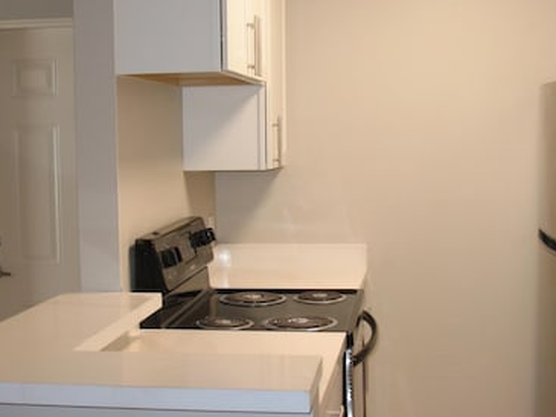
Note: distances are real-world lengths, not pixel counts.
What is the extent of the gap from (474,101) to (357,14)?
0.60 metres

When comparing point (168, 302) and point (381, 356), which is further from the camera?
point (381, 356)

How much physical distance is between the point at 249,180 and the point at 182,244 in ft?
3.00

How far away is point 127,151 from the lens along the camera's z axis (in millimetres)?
2780

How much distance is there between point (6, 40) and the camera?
4030mm

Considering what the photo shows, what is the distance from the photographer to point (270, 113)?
3476 mm

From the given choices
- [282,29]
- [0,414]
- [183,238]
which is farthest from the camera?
[282,29]

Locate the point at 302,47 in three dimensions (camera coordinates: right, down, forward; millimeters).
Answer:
(101, -666, 3905)

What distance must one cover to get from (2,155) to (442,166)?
6.20 ft

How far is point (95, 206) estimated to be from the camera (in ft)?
8.87

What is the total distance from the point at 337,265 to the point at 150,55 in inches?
61.1

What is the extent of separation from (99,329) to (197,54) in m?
0.88

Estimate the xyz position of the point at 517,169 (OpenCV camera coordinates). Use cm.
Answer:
(97, -16, 382)

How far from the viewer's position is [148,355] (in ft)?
6.29

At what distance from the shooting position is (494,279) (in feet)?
12.7

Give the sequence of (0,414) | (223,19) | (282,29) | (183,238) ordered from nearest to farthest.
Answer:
(0,414) < (223,19) < (183,238) < (282,29)

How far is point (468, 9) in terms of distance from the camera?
150 inches

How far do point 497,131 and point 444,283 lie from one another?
67 cm

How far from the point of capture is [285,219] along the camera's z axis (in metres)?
3.99

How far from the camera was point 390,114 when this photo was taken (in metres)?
3.88

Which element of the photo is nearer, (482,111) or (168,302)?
(168,302)

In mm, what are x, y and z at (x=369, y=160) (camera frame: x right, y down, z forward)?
(381, -200, 3910)

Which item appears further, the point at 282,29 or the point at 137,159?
the point at 282,29
